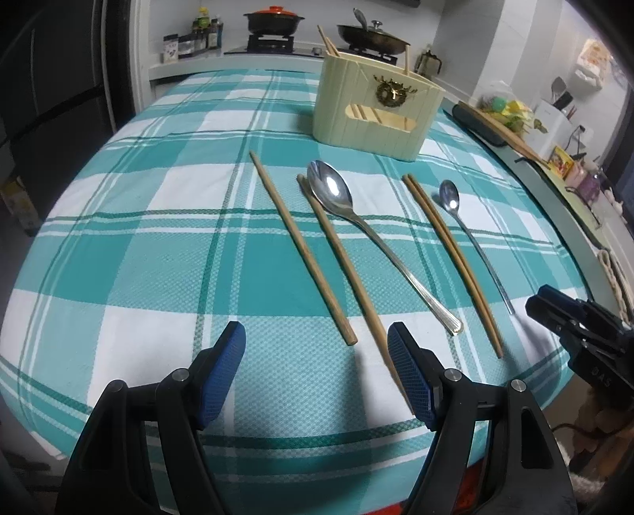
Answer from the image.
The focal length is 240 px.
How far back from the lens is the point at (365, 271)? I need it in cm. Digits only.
18.4
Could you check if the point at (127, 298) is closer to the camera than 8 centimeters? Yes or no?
no
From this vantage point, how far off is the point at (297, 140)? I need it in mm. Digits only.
297
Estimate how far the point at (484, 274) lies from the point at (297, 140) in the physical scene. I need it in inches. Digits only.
10.9
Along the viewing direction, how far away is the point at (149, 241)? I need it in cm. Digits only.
16.7
